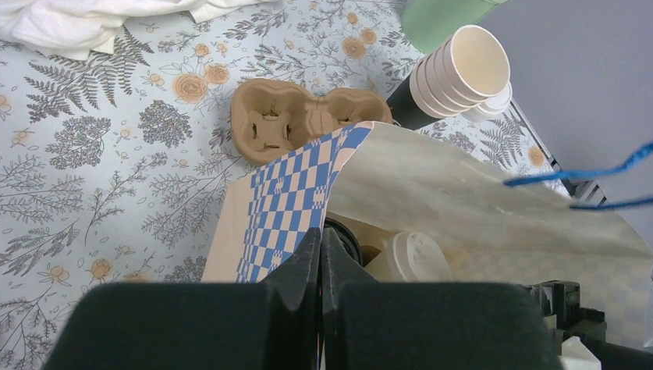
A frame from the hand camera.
[INFO] pixel (45,282) to pixel (370,186) depth separation: 6.9 cm.
[INFO] pixel (274,120) to pixel (602,318) depth separation: 21.4 cm.
[INFO] depth reading for pixel (83,140): 37.9 cm.
[INFO] measured depth of pixel (37,176): 35.7 cm.
